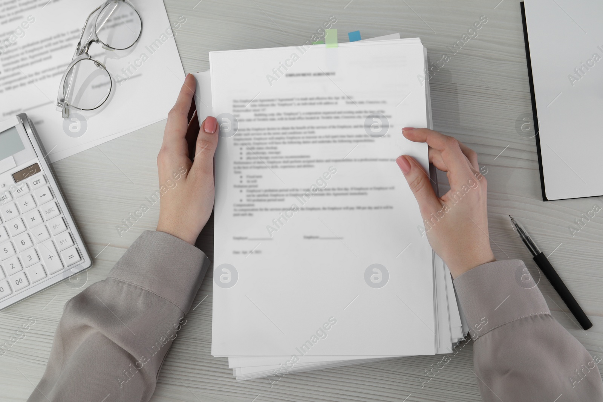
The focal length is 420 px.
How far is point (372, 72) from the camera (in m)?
0.40
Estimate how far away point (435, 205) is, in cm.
38.4
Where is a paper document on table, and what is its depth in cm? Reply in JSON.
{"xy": [321, 202], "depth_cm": 39.9}
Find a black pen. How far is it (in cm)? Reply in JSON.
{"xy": [552, 277], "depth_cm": 40.3}
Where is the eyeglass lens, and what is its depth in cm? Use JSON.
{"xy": [87, 85], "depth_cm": 43.1}
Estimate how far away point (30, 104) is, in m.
0.43
